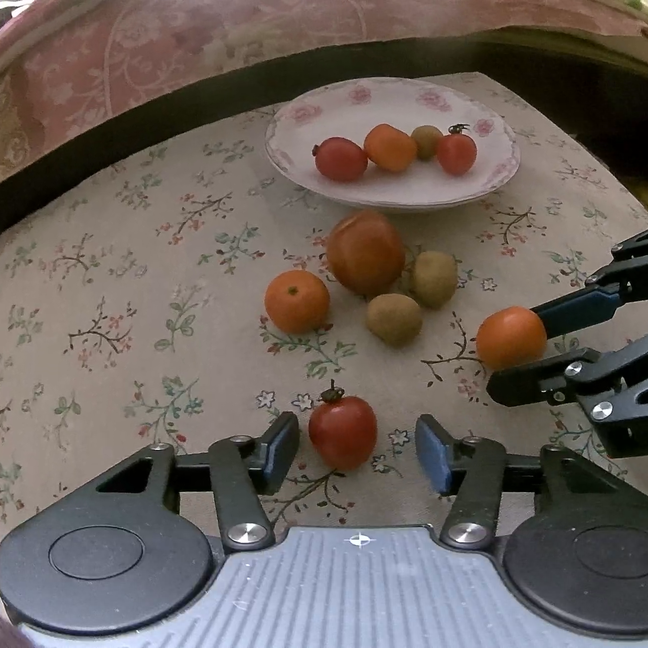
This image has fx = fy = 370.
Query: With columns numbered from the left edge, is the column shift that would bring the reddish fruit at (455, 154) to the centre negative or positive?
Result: Negative
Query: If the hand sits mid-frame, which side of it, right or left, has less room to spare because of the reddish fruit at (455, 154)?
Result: Right
